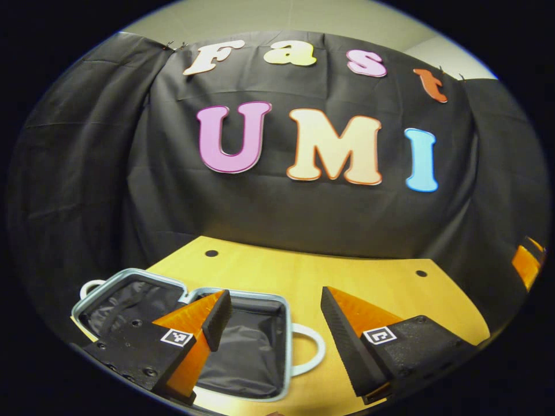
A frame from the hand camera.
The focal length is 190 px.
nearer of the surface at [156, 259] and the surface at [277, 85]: the surface at [277, 85]
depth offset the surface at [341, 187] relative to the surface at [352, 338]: 529 mm
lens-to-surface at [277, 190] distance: 640 mm
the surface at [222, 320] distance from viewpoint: 105 mm
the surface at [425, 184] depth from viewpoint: 528 mm
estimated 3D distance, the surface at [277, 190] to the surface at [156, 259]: 785 mm
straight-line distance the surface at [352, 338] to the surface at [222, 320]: 89 mm
